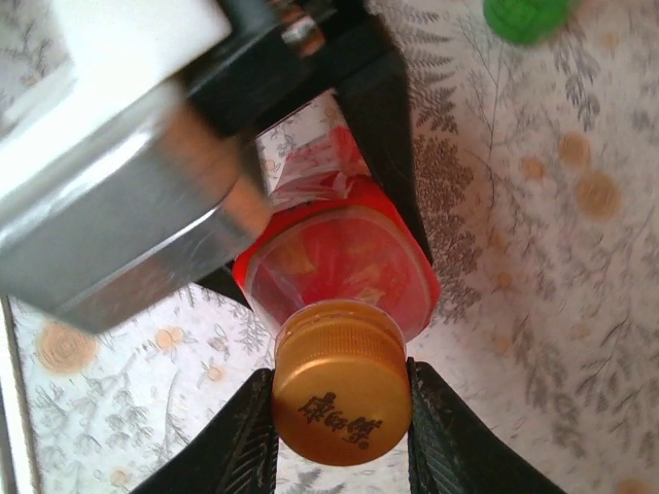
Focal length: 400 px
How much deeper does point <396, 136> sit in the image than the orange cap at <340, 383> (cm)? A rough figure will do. The difference in camera distance, point <396, 136> minus the orange cap at <340, 383>, is 3 cm.
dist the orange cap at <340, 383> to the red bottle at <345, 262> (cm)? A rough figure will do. Between the orange cap at <340, 383> and the red bottle at <345, 262>, the distance is 4 cm.
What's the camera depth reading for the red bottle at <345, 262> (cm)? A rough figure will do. The red bottle at <345, 262> lies at roughly 11 cm from the camera.
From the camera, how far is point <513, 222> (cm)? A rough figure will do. The camera's distance to point <513, 222> comes out to 30 cm.
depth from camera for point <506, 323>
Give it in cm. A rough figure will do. The z-distance from the camera to point <506, 323> is 29 cm.
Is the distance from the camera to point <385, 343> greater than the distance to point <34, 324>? nope
